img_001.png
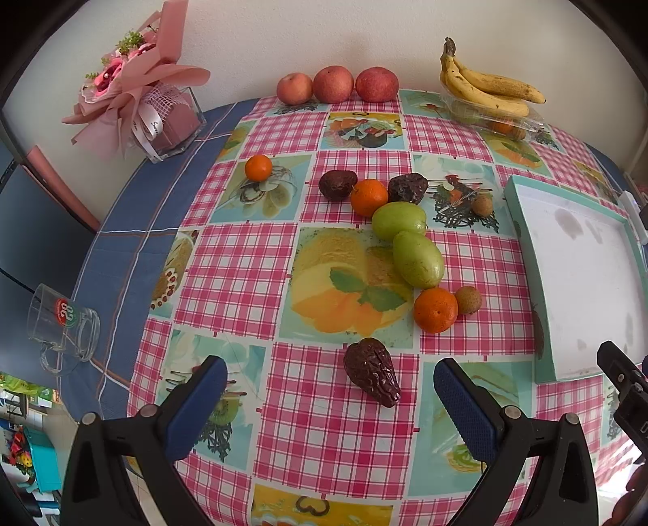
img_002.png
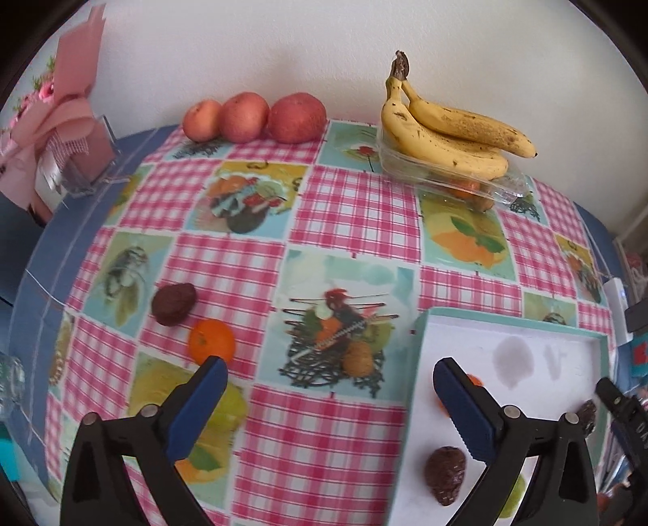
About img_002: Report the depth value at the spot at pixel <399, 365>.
18.6 cm
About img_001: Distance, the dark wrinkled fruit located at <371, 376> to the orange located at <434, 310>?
6.8 cm
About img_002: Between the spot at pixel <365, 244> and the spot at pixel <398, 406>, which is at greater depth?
The spot at pixel <365, 244>
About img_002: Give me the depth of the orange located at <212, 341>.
16.1 cm
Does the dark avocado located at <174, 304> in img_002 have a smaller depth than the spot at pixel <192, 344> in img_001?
Yes
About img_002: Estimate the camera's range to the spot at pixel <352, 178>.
27.0 cm
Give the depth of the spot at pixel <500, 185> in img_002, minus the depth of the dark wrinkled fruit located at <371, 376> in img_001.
3.6 cm
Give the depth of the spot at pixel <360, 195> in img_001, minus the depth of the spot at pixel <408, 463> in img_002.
7.8 cm
